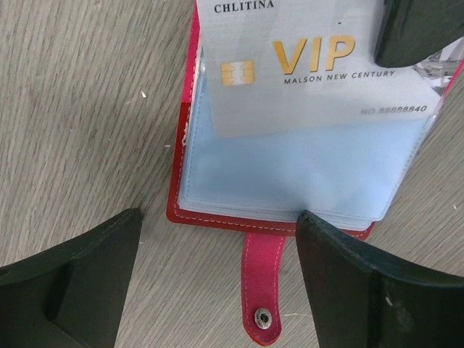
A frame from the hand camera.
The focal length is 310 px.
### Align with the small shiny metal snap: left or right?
right

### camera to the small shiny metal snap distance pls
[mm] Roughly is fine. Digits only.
152

